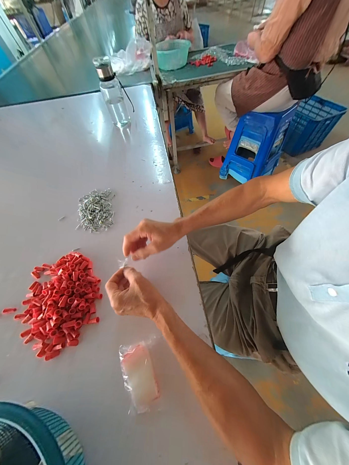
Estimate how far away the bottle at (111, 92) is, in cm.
67.8
